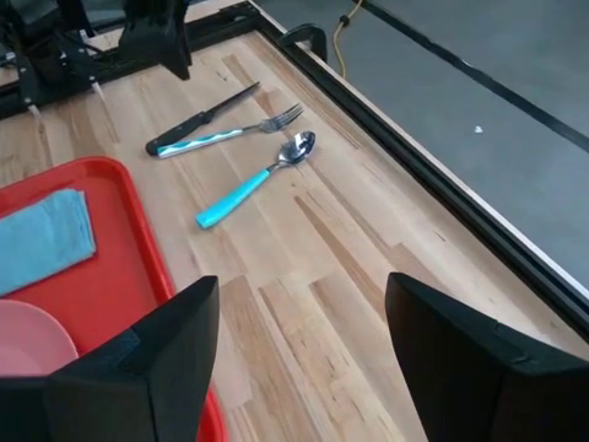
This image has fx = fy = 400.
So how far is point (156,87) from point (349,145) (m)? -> About 0.342 m.
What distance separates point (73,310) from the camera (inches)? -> Estimated at 15.7 in.
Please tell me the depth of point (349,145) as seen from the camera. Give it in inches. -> I'd say 21.1 in.
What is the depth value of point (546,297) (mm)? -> Around 393 mm.
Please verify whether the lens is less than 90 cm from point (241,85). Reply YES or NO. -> YES
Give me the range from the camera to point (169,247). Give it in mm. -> Somewhere near 445 mm.
